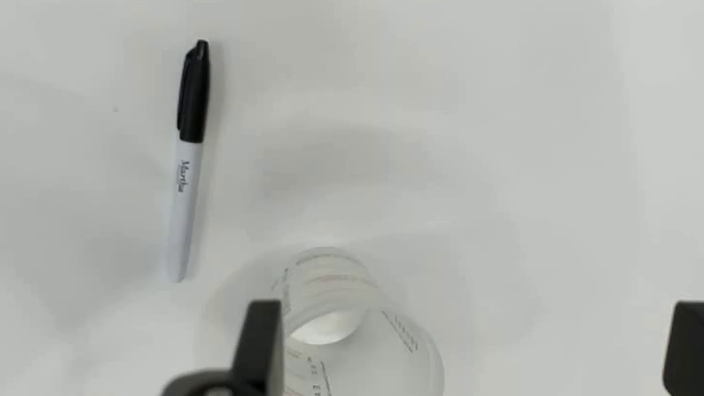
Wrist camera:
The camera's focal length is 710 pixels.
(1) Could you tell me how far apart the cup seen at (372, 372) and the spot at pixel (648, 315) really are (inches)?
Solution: The distance is about 8.0in.
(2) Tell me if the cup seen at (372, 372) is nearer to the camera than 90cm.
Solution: yes
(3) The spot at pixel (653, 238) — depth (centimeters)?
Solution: Close to 48.3cm.
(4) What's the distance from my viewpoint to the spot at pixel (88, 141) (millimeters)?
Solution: I'd estimate 398mm.
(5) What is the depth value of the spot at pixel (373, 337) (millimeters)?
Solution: Approximately 460mm.
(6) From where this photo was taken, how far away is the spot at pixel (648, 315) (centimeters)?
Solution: Its depth is about 50.0cm.
